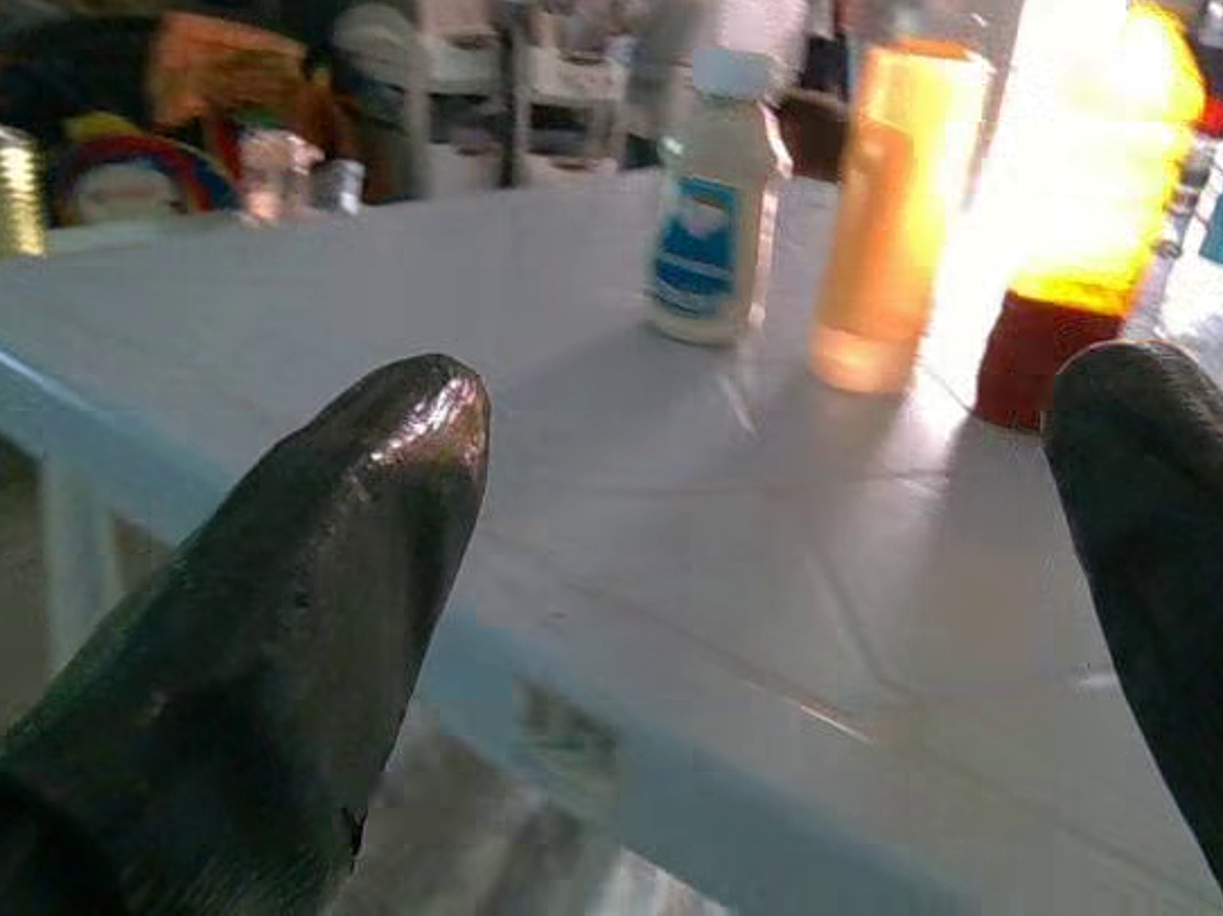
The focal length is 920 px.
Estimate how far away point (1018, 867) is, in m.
0.17
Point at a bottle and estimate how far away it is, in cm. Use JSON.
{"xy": [729, 159], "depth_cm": 40.8}
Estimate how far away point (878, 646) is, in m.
0.23
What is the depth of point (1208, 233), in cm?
36.6
